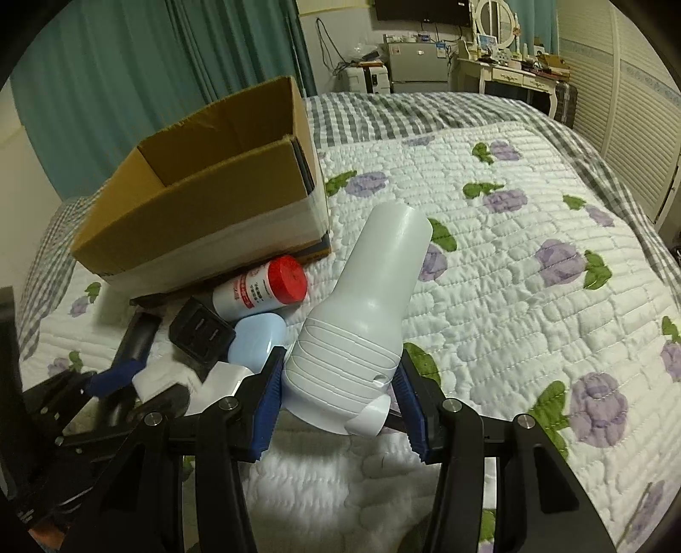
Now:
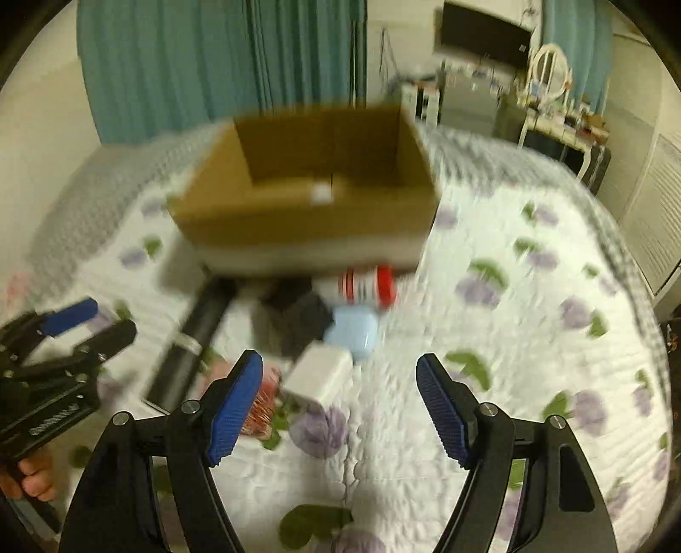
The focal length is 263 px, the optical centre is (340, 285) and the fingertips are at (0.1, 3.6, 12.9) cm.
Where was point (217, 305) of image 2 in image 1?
[141, 336]
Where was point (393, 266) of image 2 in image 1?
[293, 252]
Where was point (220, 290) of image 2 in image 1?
[142, 319]
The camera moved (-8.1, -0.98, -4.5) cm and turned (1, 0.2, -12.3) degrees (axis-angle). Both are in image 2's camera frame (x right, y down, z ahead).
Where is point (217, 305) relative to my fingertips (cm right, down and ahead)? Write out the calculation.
Match in image 1: (141, 336)
Lens distortion: too large to triangulate
Depth ≈ 24.5 cm
Right of the camera ≈ -12.5 cm
Down from the camera ≈ 2.0 cm
From the fingertips = (right, down, depth) − fingertips = (-12.5, 2.0, 24.5) − (0.1, 3.6, 12.9) = (-12.6, -1.6, 11.6) cm
Is that point where the fingertips would close? no
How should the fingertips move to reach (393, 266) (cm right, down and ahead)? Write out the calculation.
Match in image 1: (293, 252)
Lens distortion: small
Without the rotation = (293, 252) rotated by (-1, -0.2, 12.3) degrees = (300, 247)
Parallax in x = 300 − 393 = -93 px
Pixels from centre = 300 − 340 = -40 px
Depth = (focal length × move right − pixels from centre × move ahead) / parallax = (263 × (-8.1) − (-40) × (-4.5)) / (-93) = (-2130.3 − 180) / (-93) = -2310.3 / (-93) = 24.8 cm
Right of the camera = (x − centre x) × depth / focal length = (393 − 340) × 24.8 / 263 = 5.0 cm
Down from the camera = (y − centre y) × depth / focal length = (266 − 285) × 24.8 / 263 = -1.8 cm
From the fingertips = (right, down, depth) − fingertips = (5.0, -1.8, 24.8) − (0.1, 3.6, 12.9) = (4.9, -5.4, 11.9) cm
Is that point where the fingertips would close? no
